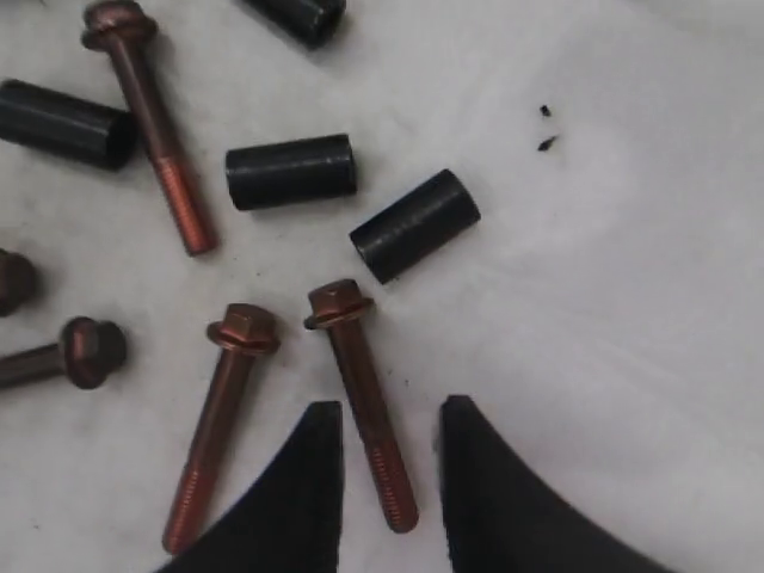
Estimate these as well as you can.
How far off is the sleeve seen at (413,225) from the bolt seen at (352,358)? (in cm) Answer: about 3.9 centimetres
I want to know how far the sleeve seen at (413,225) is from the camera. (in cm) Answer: about 14.9 centimetres
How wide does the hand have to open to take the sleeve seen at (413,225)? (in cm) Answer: about 1.6 centimetres
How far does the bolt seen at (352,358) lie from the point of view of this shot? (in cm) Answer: about 15.6 centimetres
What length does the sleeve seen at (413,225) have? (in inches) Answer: about 1.2 inches
